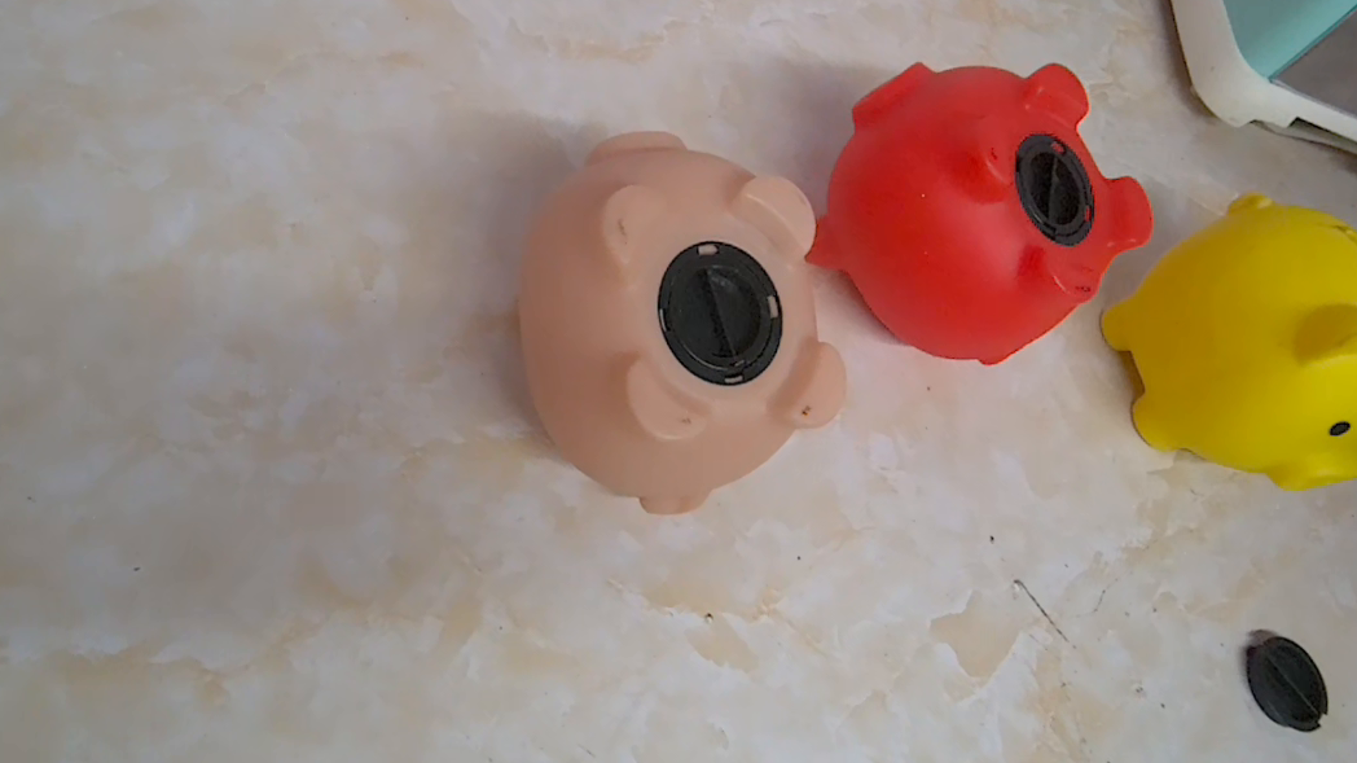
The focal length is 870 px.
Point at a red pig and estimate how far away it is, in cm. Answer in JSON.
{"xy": [980, 224], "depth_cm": 32.7}
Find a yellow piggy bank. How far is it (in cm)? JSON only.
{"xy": [1282, 349], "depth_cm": 35.9}
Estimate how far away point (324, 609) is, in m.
0.298
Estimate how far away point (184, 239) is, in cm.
33.4
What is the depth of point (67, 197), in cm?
32.8
